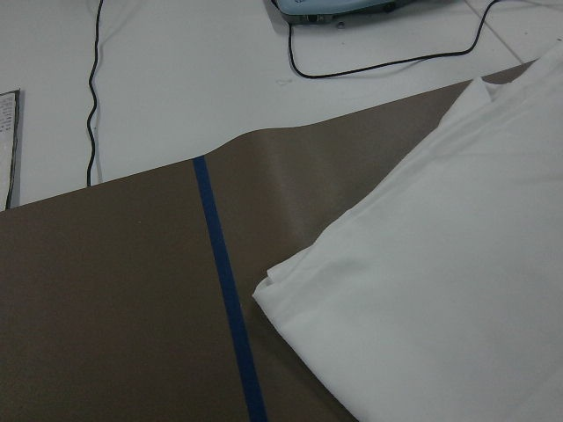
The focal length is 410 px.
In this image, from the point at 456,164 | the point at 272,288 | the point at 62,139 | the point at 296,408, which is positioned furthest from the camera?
the point at 62,139

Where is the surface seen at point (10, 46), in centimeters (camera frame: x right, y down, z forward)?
(-41.3, -25.6, 62.0)

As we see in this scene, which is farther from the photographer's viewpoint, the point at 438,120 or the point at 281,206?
the point at 438,120

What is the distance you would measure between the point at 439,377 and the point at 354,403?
52 millimetres

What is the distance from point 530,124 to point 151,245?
0.31 metres

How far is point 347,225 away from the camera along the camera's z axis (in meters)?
0.30

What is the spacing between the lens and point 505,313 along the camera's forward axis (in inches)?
10.08

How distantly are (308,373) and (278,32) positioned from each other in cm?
48.5

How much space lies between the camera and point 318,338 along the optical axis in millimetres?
258

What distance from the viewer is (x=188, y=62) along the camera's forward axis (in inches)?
22.21

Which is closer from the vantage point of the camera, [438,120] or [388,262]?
[388,262]

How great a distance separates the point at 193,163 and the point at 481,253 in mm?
229

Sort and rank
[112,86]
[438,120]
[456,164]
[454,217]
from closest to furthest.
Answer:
[454,217], [456,164], [438,120], [112,86]

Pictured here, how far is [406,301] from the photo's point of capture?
0.871 ft

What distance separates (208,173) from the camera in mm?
332

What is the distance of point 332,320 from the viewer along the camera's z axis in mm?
263

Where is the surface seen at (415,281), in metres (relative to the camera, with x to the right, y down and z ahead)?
(0.089, 0.045, 0.272)

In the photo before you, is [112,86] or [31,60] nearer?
[112,86]

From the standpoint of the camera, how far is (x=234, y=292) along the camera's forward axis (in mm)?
279

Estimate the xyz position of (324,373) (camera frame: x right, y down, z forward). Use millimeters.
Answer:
(25, 96, 247)

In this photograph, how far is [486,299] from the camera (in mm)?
262

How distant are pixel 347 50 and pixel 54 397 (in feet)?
1.65

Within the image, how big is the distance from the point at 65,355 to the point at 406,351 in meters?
0.22
